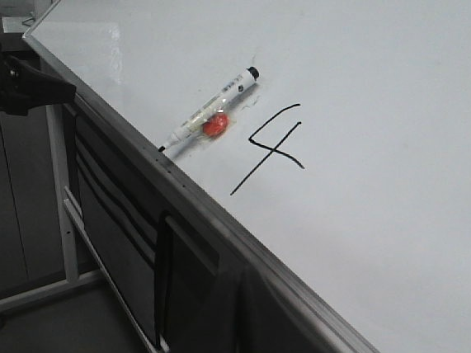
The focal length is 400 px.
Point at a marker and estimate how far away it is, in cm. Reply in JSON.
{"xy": [247, 78], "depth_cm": 41.0}
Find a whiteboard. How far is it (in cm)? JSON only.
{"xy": [386, 224], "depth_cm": 28.7}
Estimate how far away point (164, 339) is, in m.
0.642
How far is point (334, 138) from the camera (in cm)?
34.5
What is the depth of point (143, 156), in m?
0.460
